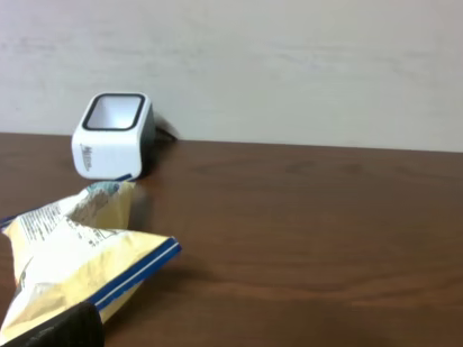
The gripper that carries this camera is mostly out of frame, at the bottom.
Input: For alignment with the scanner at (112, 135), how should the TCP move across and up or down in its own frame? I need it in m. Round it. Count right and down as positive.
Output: (-0.22, 0.04)
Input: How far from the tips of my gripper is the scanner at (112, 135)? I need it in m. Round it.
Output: 0.44
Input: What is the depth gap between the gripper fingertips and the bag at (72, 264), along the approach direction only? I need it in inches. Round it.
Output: 5
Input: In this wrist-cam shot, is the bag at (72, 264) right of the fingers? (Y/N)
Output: N
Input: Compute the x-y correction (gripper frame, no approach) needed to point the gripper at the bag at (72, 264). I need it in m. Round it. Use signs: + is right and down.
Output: (-0.14, 0.07)
